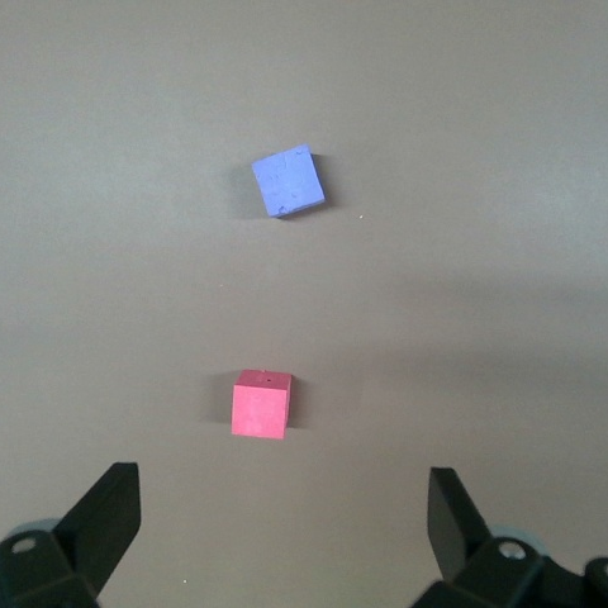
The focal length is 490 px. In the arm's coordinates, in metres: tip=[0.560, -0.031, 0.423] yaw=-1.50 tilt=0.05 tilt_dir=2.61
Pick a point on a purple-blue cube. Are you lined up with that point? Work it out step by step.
Purple-blue cube: pixel (284, 174)
Going straight down, the gripper lands at: (316, 316)
Offset right in the picture ≈ -0.028 m
Offset up in the picture ≈ 0.157 m
Picture right, in the arm's axes = (cos(yaw), sin(yaw)) = (cos(-1.50), sin(-1.50)) = (0.071, -0.997)
Picture up, in the arm's axes = (-sin(yaw), cos(yaw)) = (0.997, 0.071)
Move = offset right × picture right + offset up × picture up = -0.028 × (0.071, -0.997) + 0.157 × (0.997, 0.071) = (0.155, 0.039) m
Goal = tip + move = (0.560, -0.031) + (0.155, 0.039) = (0.715, 0.008) m
Length of the move = √(0.155² + 0.039²) = 0.160 m
Lined up (within 0.02 m)? 0.160 ≥ 0.02, so no
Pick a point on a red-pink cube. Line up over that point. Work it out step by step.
Red-pink cube: pixel (259, 392)
Going straight down, the gripper lands at: (316, 316)
Offset right in the picture ≈ -0.064 m
Offset up in the picture ≈ -0.076 m
Picture right, in the arm's axes = (cos(yaw), sin(yaw)) = (cos(-1.50), sin(-1.50)) = (0.071, -0.997)
Picture up, in the arm's axes = (-sin(yaw), cos(yaw)) = (0.997, 0.071)
Move = offset right × picture right + offset up × picture up = -0.064 × (0.071, -0.997) + (-0.076) × (0.997, 0.071) = (-0.080, 0.058) m
Goal = tip + move = (0.560, -0.031) + (-0.080, 0.058) = (0.480, 0.027) m
Length of the move = √((-0.080)² + 0.058²) = 0.099 m
Lined up before the move (within 0.02 m)? 0.099 ≥ 0.02, so no
